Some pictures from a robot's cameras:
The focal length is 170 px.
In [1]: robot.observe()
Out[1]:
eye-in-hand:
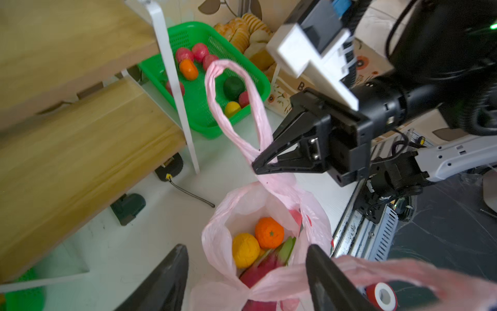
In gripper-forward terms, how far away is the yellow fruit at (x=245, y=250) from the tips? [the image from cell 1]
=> 15.5 centimetres.
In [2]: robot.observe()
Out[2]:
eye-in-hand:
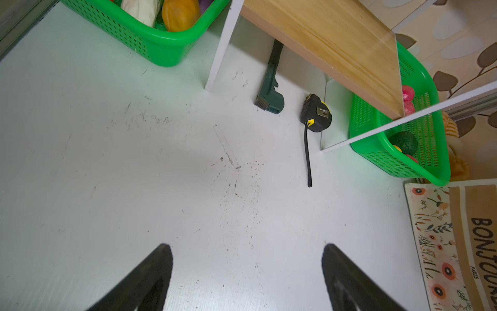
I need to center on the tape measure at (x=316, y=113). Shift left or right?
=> Right.
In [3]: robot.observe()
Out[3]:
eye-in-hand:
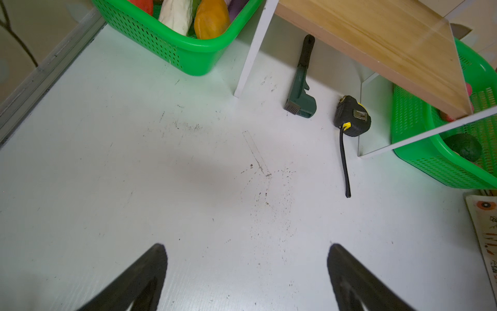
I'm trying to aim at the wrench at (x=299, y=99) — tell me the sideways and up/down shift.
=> Right by 10.6 centimetres; up by 2.7 centimetres.
